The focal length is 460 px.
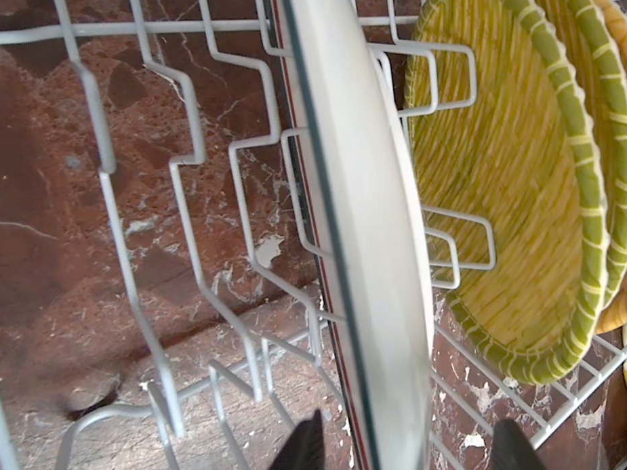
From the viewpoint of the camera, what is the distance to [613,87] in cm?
12.9

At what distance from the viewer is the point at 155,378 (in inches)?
9.69

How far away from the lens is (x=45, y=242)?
0.22m

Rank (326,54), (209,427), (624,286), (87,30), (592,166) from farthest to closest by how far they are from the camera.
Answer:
(209,427), (87,30), (624,286), (592,166), (326,54)

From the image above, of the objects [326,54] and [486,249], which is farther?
[486,249]

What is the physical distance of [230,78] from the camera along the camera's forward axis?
0.773ft

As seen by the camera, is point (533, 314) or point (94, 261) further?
point (94, 261)

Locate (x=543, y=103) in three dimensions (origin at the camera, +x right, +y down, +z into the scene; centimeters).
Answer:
(8.4, -4.5, 15.1)

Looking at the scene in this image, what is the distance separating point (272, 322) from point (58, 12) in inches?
6.57

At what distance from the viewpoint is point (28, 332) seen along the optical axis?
0.22 metres

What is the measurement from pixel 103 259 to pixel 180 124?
6.5 centimetres

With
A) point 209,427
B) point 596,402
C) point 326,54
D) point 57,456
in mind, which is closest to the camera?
point 326,54

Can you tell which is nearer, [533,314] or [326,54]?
[326,54]

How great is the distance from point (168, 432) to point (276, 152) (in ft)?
0.46

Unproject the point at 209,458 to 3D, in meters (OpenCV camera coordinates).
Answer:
(-0.050, 0.106, 0.266)

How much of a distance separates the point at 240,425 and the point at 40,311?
11.2 cm

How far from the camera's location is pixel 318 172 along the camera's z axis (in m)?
0.09

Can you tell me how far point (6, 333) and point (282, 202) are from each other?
0.12 m

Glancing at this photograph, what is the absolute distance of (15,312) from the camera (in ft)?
0.71

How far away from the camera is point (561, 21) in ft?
0.47

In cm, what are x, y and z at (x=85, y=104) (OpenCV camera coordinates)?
(-9.3, -5.3, 21.2)

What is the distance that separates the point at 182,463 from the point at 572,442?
1.292 ft

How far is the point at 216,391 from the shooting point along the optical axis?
25.9cm
